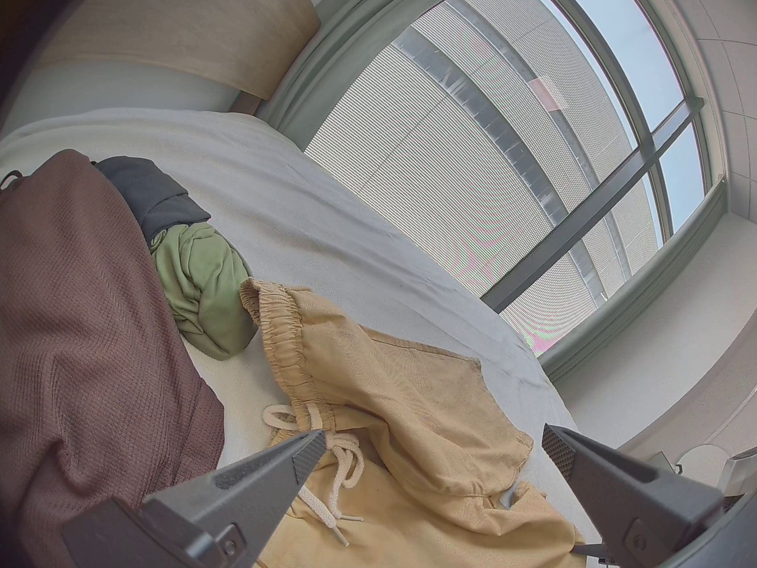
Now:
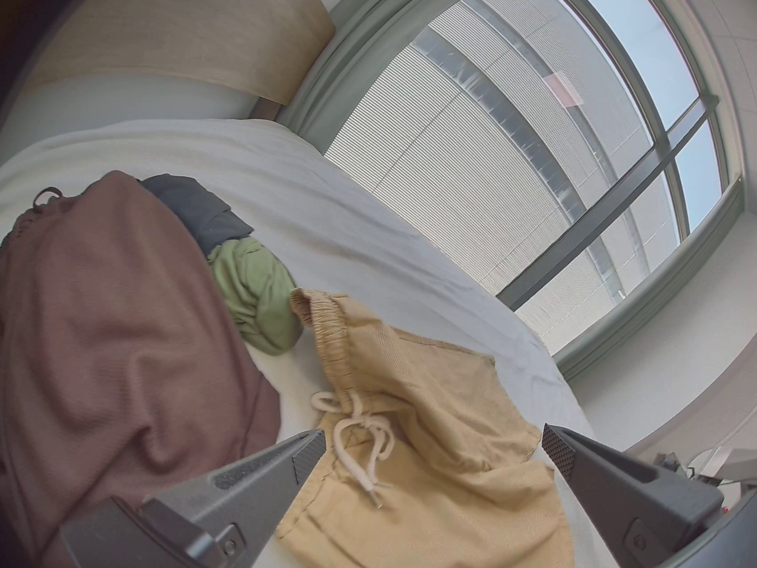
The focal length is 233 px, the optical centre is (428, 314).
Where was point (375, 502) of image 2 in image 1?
[341, 539]
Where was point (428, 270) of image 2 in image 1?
[408, 271]
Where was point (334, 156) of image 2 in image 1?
[315, 153]
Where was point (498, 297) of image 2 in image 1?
[482, 299]
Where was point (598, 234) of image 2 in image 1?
[580, 237]
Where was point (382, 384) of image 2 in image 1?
[344, 396]
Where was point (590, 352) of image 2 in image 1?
[573, 355]
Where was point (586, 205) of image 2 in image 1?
[568, 209]
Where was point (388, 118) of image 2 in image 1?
[371, 117]
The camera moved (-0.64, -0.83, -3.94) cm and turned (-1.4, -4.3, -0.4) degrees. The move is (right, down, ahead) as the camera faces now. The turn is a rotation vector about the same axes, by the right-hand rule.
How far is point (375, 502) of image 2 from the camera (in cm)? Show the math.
Match in image 1: (341, 539)
Lens distortion: too large to triangulate
Estimated depth ≈ 16.3 cm
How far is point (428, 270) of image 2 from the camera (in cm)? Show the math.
Match in image 1: (408, 271)
Lens distortion: small
With the camera's turn undone = (408, 271) rotated by (1.4, 4.3, 0.4) degrees = (426, 265)
Parallax in y = 265 - 270 = -5 px, too small to triangulate
Estimated depth ≈ 71.7 cm
